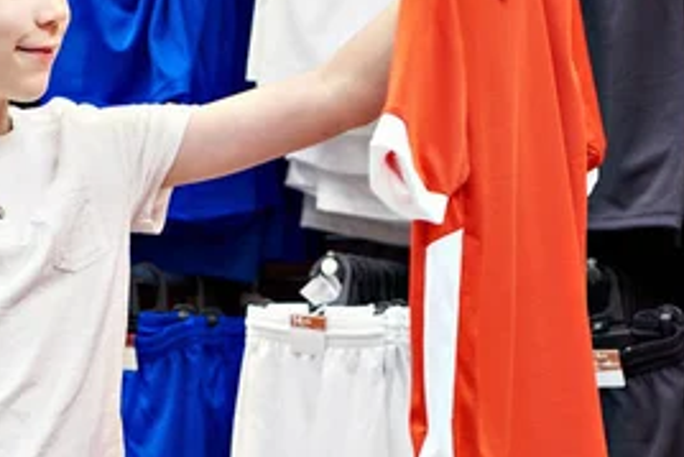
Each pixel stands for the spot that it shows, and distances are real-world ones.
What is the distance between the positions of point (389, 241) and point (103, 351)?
4.82 feet

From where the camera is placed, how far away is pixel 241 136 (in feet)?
6.78

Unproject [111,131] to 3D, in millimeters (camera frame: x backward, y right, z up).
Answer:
(-2059, -251, 105)

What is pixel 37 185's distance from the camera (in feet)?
6.53

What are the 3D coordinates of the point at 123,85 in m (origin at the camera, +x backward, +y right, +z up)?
(-3.58, -0.41, 0.27)

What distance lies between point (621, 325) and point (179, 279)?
1.09 meters

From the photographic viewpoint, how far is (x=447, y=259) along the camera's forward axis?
6.92ft

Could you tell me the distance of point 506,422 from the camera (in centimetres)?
217

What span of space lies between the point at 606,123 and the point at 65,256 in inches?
56.4

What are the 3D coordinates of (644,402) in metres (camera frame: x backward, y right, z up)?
(-3.09, 0.48, -0.28)

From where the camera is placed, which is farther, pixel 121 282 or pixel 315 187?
pixel 315 187

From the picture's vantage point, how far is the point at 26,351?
1.92 meters

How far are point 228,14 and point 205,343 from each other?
0.62 m

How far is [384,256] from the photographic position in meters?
3.99

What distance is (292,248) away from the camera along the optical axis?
3.71 metres

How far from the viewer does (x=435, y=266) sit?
6.91 ft

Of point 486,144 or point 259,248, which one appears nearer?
point 486,144

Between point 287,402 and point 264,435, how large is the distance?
0.07 m

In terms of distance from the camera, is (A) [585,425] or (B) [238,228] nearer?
(A) [585,425]

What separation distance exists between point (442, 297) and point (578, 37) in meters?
0.45

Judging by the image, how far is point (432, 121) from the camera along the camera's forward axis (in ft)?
6.77
